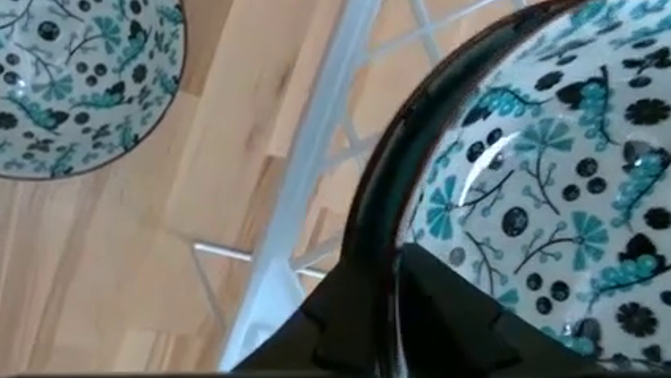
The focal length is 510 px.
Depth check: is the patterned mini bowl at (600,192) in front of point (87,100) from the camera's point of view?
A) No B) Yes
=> B)
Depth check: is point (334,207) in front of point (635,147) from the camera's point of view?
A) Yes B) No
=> B)
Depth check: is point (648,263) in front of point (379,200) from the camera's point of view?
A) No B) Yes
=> A)
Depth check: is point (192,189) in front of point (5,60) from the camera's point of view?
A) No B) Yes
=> A)
